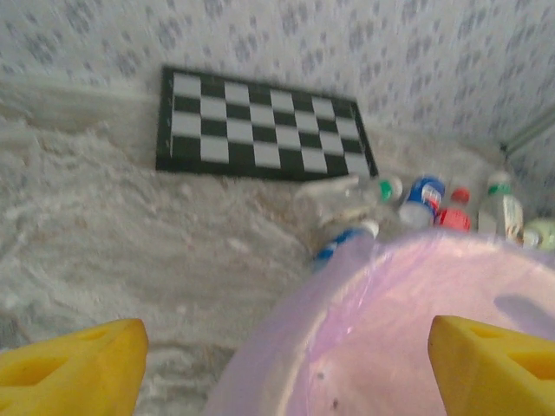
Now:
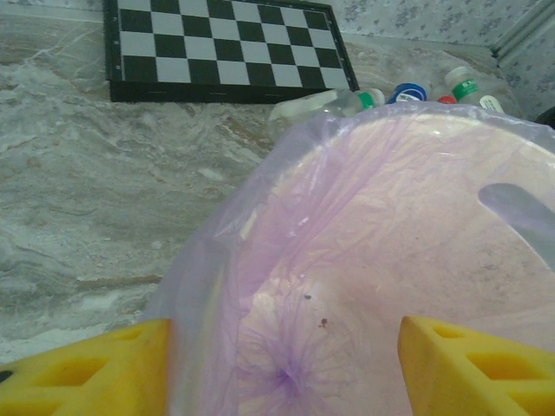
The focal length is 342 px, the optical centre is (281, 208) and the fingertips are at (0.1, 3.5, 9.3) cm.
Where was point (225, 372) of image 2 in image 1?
out of view
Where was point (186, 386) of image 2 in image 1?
out of view
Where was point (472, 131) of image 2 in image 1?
[489, 254]
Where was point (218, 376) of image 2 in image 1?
out of view
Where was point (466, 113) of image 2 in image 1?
[485, 239]
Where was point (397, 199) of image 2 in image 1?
[419, 297]
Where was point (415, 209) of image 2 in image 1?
[435, 306]
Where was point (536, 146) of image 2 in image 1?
[545, 269]
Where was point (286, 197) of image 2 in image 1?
[339, 312]
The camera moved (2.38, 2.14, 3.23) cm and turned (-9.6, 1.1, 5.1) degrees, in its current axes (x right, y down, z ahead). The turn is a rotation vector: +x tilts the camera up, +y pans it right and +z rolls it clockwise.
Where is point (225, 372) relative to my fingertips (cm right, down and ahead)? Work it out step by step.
Same point in image 1: out of view, so can't triangulate
Depth by eye ≈ 8.0 cm
Right of the camera = (x − centre x) × depth ÷ focal length = (225 − 281) × 8.0 ÷ 342 = -1.3 cm
Down from the camera = (y − centre y) × depth ÷ focal length = (372 − 208) × 8.0 ÷ 342 = 3.8 cm
Offset = (right, down, depth) − fingertips = (-1.3, 3.8, 8.0) − (0.1, 3.5, 9.3) = (-1.4, 0.3, -1.3) cm
If I closed now, would that point be between the fingertips? yes
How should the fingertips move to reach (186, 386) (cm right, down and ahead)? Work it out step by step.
Same point in image 1: out of view, so can't triangulate
Depth by eye ≈ 7.6 cm
Right of the camera = (x − centre x) × depth ÷ focal length = (186 − 281) × 7.6 ÷ 342 = -2.1 cm
Down from the camera = (y − centre y) × depth ÷ focal length = (386 − 208) × 7.6 ÷ 342 = 4.0 cm
Offset = (right, down, depth) − fingertips = (-2.1, 4.0, 7.6) − (0.1, 3.5, 9.3) = (-2.2, 0.5, -1.7) cm
If I closed now, would that point be between the fingertips? maybe
